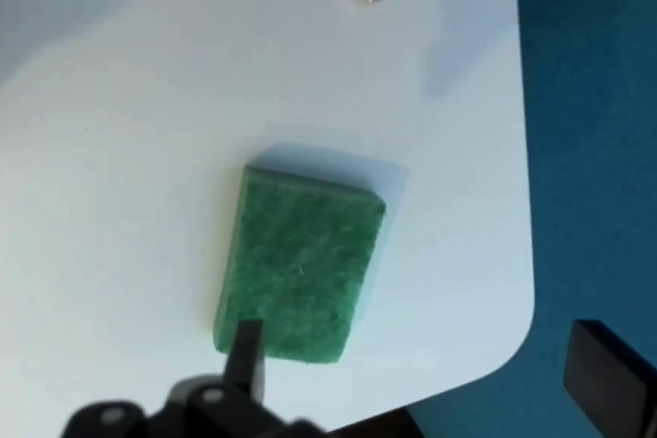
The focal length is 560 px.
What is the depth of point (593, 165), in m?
0.47
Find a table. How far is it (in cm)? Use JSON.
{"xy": [44, 306], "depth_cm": 25.1}
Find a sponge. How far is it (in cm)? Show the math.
Pixel: (303, 269)
Edge pixels: (282, 358), (316, 179)
Size in pixels = √((316 - 282)² + (358 - 179)²) = 182 px
Real size ≈ 8.5 cm
Distance from the camera = focal length × real size / size in pixels = 560 × 8.5 / 182 = 26.2 cm
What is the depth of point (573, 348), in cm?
15.8
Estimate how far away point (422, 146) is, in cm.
25.3
